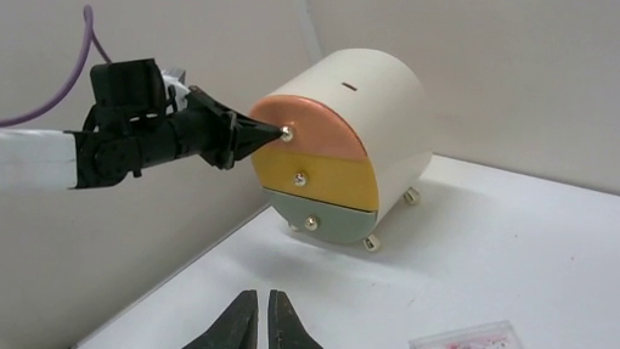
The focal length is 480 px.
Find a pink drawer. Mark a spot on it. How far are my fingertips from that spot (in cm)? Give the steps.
Where the fingertips would meet: at (261, 302), depth ≈ 14.9 cm
Pink drawer: at (326, 130), depth ≈ 61.7 cm
Ahead = object depth - fingertip depth = 61.7 - 14.9 = 46.8 cm
Right of the fingertips ≈ 6.5 cm
Down from the fingertips ≈ -16.1 cm
Total distance = sqrt(ahead^2 + right^2 + down^2) = sqrt(46.8^2 + 6.5^2 + (-16.1)^2) = 49.9 cm
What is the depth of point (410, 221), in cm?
75.7
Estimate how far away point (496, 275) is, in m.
0.62
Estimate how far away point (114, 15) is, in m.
0.70
